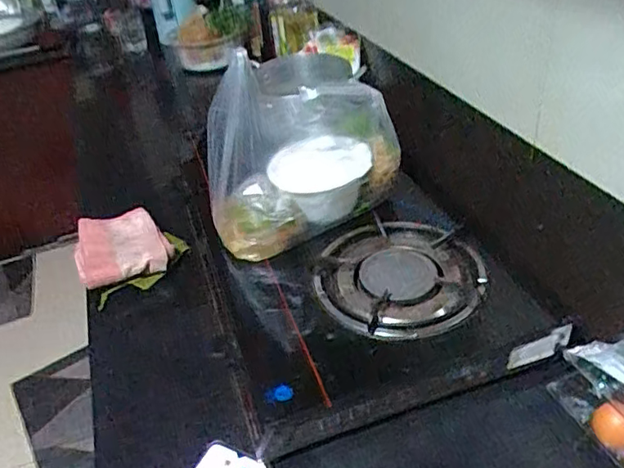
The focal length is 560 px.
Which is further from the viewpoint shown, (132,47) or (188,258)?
(132,47)

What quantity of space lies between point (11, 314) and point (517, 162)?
215.4 centimetres

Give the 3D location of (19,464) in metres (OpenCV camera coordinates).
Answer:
(-0.863, 0.678, 1.633)

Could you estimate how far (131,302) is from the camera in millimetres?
862

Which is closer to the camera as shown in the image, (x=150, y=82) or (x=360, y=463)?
(x=360, y=463)

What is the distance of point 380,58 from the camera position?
1.08 metres

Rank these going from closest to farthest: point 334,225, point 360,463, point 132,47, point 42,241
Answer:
point 360,463 < point 334,225 < point 132,47 < point 42,241

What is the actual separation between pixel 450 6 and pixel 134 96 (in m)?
1.45

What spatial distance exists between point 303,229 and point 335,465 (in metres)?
0.29

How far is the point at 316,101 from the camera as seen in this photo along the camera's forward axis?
2.129 ft

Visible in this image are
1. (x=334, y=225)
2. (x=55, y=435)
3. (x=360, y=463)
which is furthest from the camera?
(x=55, y=435)

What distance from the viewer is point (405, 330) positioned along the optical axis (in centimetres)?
61.4

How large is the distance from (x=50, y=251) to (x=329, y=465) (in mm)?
1942

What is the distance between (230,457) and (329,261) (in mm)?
253

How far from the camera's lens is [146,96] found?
2.06 metres

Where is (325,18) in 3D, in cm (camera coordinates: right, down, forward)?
(2.8, -46.1, 119.5)

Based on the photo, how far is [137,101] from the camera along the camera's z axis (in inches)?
84.50

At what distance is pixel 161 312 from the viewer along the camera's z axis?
877 millimetres

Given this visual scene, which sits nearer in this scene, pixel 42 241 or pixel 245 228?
pixel 245 228

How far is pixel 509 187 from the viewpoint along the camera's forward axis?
0.70m

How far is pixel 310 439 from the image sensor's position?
1.936 feet

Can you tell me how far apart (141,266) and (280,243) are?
0.25 meters

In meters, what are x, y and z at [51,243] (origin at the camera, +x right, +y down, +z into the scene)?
(-1.046, 0.038, 2.223)
